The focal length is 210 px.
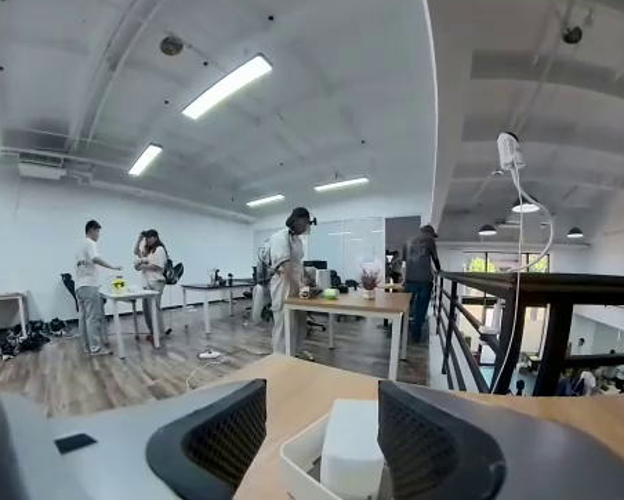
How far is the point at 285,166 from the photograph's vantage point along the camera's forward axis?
5.24 meters

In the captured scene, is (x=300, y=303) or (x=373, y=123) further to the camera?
(x=373, y=123)

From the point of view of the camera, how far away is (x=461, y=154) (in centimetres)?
366.2

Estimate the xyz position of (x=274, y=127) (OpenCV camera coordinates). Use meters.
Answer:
(-0.717, -2.331, 3.776)

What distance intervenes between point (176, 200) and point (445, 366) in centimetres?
595.9

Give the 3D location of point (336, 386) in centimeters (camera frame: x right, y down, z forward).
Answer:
(5.4, 30.5, 40.7)

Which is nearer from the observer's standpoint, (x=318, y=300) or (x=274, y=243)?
(x=318, y=300)

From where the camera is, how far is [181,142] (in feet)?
12.76

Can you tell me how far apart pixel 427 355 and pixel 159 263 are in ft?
12.43

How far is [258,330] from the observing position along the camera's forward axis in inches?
127.74

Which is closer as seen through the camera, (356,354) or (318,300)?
(318,300)

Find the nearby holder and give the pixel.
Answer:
(336, 497)

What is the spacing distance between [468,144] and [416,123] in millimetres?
1132

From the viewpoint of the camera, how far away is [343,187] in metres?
5.59

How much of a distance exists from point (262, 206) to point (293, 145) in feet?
8.96

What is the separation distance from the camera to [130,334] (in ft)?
8.55

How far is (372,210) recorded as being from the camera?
5.15 metres

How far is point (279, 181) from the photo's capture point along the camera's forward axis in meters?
6.01
